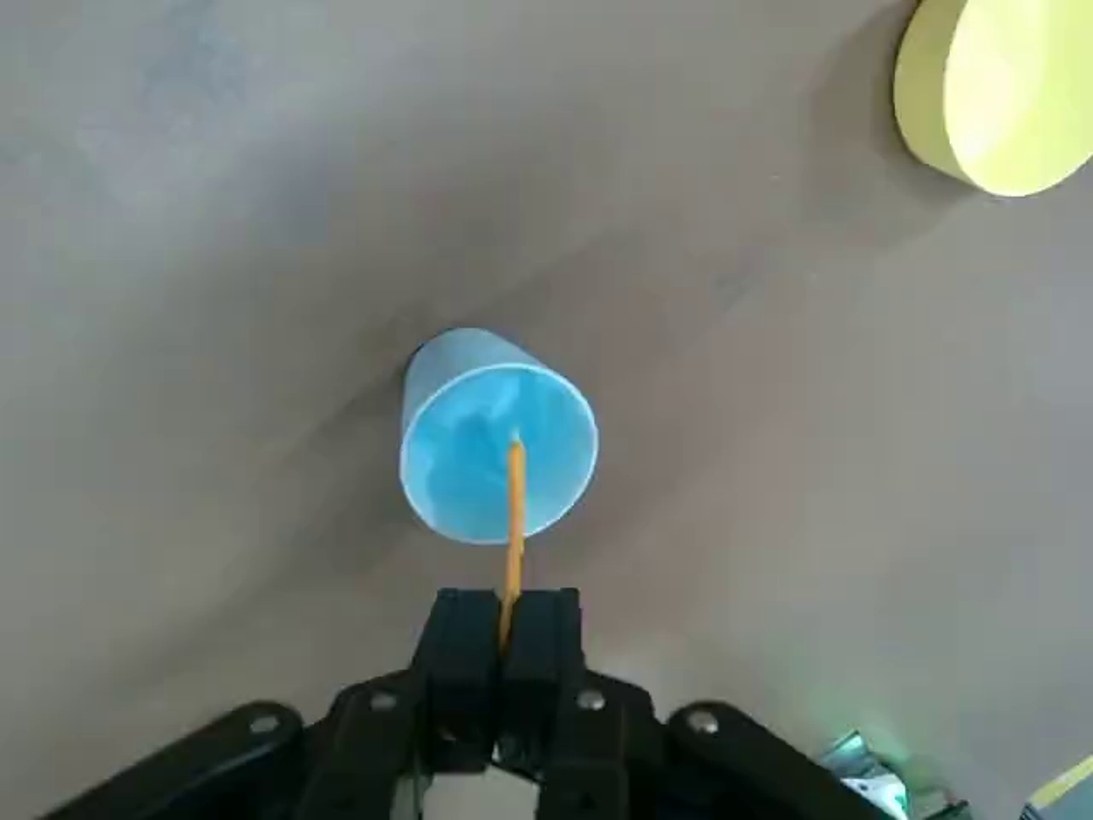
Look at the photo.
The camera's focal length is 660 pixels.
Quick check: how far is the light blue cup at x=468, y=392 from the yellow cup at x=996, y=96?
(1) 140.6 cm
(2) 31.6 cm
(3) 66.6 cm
2
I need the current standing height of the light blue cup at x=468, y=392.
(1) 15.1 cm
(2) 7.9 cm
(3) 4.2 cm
2
